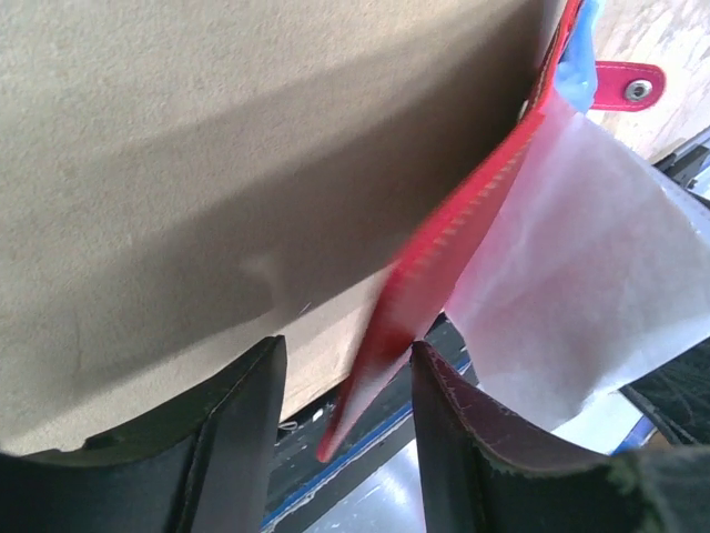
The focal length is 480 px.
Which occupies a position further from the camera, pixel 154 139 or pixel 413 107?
pixel 413 107

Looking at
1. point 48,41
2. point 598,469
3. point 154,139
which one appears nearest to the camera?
point 598,469

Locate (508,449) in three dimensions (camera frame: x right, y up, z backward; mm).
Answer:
(23, -27, -70)

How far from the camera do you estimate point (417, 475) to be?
1.254 ft

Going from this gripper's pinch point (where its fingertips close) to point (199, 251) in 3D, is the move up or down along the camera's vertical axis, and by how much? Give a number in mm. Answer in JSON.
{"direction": "up", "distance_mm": 30}

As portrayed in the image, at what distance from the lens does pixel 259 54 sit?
107mm

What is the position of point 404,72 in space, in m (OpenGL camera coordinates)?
(0.015, 0.057, -0.140)

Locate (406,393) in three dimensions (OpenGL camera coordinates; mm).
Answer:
(30, -74, -277)

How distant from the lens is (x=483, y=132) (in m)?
0.19

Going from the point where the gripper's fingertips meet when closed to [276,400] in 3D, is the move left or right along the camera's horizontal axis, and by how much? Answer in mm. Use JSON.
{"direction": "left", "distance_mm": 19}

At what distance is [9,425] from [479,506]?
117mm

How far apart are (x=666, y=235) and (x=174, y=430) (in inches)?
4.17

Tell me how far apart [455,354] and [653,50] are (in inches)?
8.12

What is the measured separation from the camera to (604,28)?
0.20 meters

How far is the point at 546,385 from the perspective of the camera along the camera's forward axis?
4.88 inches

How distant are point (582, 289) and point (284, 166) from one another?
0.273 ft

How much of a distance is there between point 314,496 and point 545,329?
0.20 metres

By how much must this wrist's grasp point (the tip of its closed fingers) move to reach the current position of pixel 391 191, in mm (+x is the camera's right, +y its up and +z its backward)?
(15, 52, -20)

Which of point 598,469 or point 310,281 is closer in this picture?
point 598,469

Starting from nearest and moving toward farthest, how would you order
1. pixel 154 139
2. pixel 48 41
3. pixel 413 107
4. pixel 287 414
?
pixel 48 41 → pixel 154 139 → pixel 413 107 → pixel 287 414

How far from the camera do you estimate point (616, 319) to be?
0.11 m

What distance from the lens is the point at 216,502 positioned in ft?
0.27

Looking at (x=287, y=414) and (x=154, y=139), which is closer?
(x=154, y=139)

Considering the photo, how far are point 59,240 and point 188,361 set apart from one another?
5.9cm

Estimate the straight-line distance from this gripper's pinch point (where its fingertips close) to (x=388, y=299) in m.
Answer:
0.03

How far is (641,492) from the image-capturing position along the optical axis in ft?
0.10

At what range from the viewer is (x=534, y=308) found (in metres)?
0.12
